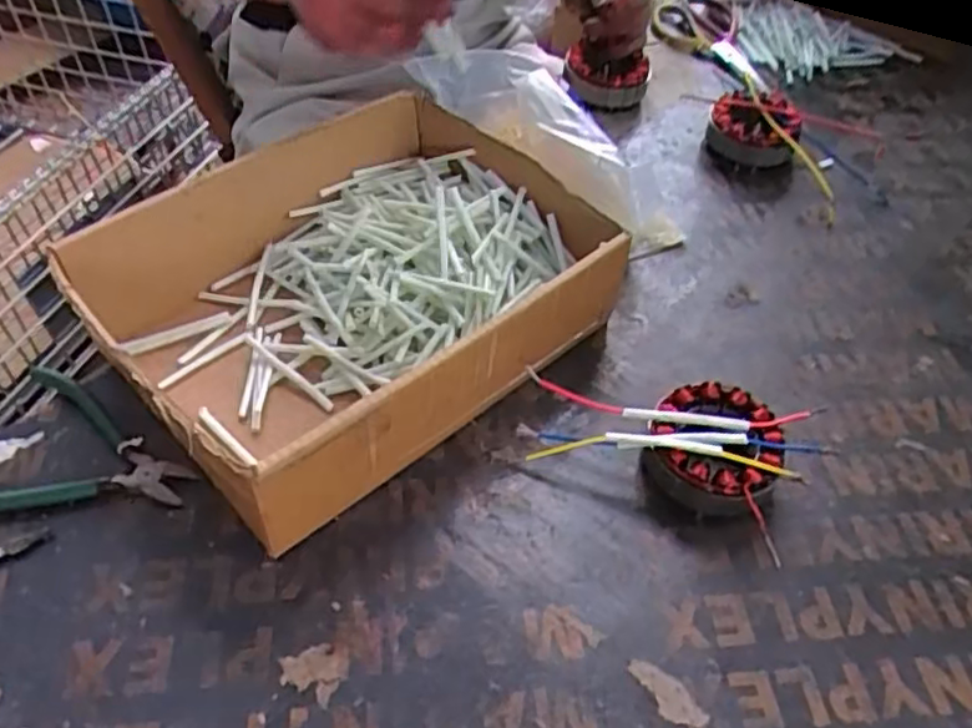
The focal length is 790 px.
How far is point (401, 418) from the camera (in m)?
0.52
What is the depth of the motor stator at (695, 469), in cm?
52.3
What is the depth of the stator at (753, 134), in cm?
78.4
